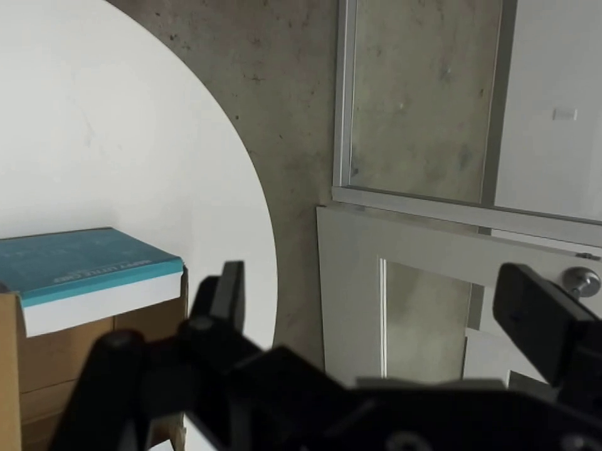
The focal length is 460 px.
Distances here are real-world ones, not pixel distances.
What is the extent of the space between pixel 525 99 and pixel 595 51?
422 millimetres

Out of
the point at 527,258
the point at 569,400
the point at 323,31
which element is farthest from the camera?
the point at 323,31

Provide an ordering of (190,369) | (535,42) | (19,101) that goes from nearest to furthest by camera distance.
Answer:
(190,369)
(19,101)
(535,42)

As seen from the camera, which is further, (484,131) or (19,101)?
(484,131)

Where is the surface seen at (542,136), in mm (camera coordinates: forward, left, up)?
(2900, -1482, 550)

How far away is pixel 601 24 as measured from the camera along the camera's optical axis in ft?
8.45

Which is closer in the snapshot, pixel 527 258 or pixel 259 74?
pixel 527 258

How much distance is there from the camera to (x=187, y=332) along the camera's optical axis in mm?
114

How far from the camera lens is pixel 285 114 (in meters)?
1.71

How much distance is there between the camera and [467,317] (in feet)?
11.33

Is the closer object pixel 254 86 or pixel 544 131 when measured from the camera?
pixel 254 86

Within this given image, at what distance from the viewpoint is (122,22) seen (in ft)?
1.66

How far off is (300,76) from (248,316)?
1.23 m

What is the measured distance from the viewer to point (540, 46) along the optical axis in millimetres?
2799

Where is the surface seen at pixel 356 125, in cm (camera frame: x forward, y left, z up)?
(204.3, -24.3, 44.2)

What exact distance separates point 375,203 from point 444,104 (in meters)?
1.09

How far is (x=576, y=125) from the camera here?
276.8 cm

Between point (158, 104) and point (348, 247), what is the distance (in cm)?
139.3

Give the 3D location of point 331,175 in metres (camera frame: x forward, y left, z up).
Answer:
(1.963, -0.127, 0.212)

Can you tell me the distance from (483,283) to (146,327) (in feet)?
4.27

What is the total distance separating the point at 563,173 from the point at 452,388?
10.481 ft

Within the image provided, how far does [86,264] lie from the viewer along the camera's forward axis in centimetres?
40.7

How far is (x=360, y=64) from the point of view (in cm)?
198.3
